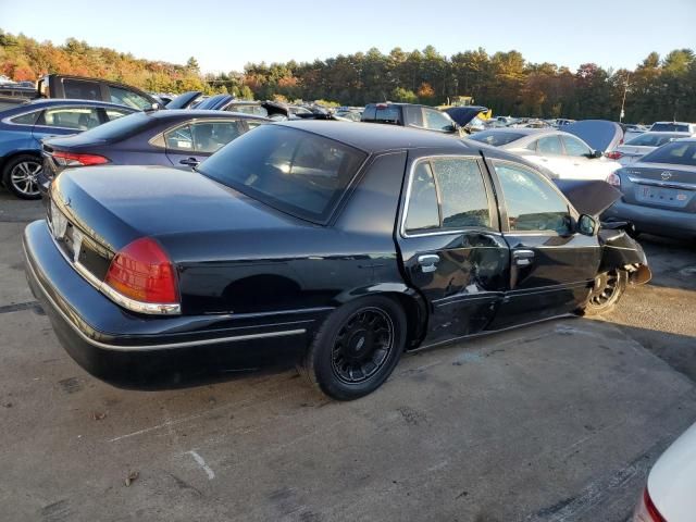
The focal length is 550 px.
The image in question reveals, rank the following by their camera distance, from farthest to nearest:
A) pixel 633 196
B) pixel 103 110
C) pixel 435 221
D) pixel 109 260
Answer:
pixel 103 110 → pixel 633 196 → pixel 435 221 → pixel 109 260

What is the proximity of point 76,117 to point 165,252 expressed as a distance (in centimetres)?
711

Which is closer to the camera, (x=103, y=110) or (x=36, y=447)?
(x=36, y=447)

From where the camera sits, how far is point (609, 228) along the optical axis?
5023mm

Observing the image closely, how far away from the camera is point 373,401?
3.30m

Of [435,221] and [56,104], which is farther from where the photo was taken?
[56,104]

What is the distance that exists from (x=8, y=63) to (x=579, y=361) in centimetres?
6323

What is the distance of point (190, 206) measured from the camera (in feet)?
9.28

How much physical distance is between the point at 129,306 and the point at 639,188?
6.87 metres

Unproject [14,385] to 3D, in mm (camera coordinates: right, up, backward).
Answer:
(-1873, -700, -3084)

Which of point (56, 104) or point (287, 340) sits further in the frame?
point (56, 104)

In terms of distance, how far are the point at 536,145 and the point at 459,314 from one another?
23.9 feet

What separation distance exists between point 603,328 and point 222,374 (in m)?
3.57

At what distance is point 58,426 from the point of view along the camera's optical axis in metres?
2.77

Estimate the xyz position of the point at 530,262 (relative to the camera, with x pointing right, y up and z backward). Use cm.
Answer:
(130, -1, -393)

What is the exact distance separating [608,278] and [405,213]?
2.80 meters

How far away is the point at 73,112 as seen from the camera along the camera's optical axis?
827 cm

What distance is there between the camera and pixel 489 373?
3816 millimetres

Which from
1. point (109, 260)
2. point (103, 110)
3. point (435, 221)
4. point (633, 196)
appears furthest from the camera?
point (103, 110)

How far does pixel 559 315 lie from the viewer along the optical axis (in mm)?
4535

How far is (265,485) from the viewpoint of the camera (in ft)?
8.23

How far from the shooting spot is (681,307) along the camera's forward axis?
18.0 feet

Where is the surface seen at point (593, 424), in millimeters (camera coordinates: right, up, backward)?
(1475, -985, -3303)
